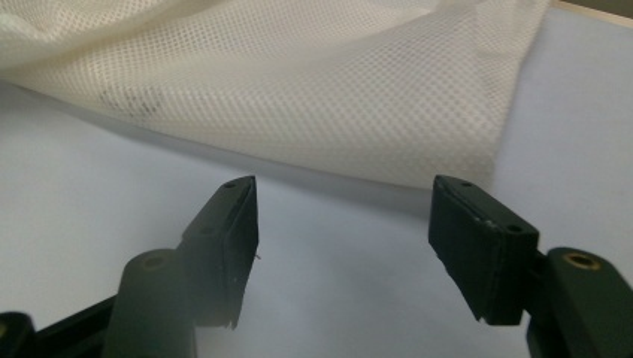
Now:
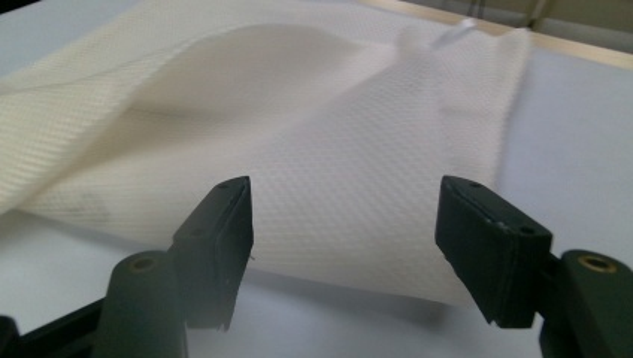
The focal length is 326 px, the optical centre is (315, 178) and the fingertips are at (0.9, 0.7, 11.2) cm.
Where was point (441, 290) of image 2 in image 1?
[459, 169]
